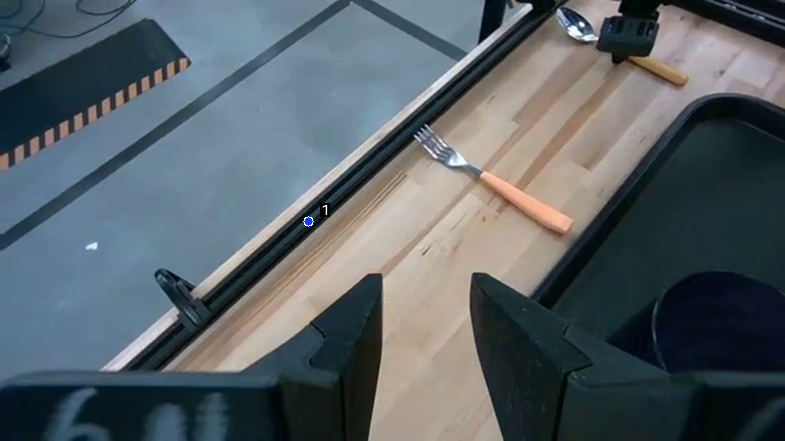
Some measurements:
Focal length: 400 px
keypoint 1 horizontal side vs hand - left
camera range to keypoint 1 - 17.1 in
